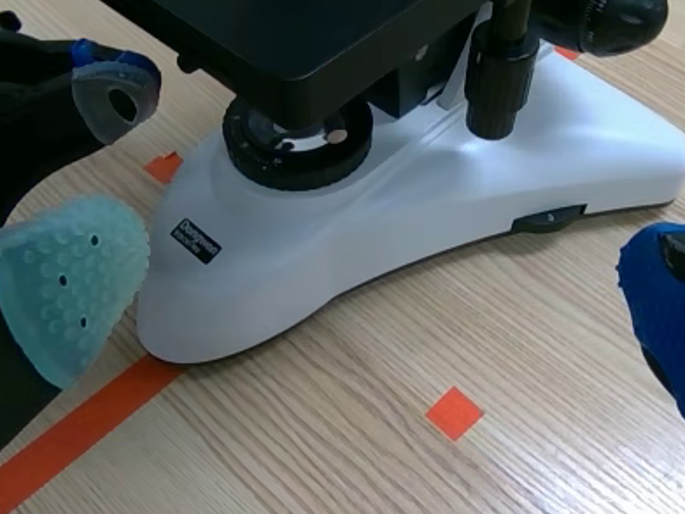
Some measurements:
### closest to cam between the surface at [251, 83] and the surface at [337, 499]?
From the camera's viewpoint, the closer of the surface at [251, 83] and the surface at [337, 499] is the surface at [251, 83].

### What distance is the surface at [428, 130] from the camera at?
In camera coordinates, the surface at [428, 130] has a depth of 31.4 cm.

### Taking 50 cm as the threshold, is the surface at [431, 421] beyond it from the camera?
no

